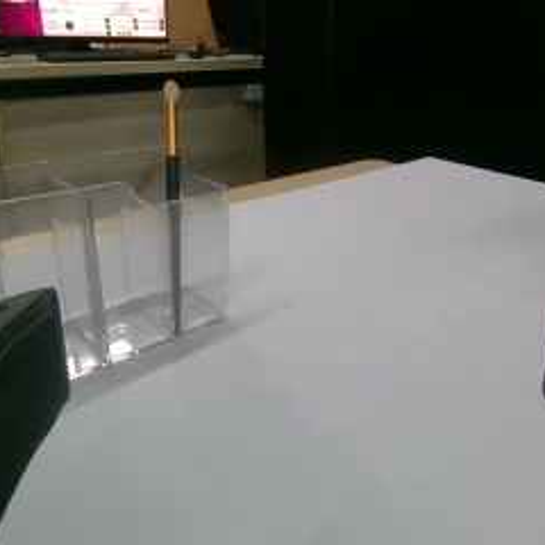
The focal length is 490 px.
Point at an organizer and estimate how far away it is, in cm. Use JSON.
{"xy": [78, 228], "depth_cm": 22.9}
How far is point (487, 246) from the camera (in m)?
0.439
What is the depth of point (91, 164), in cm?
27.7
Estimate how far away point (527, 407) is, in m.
0.250
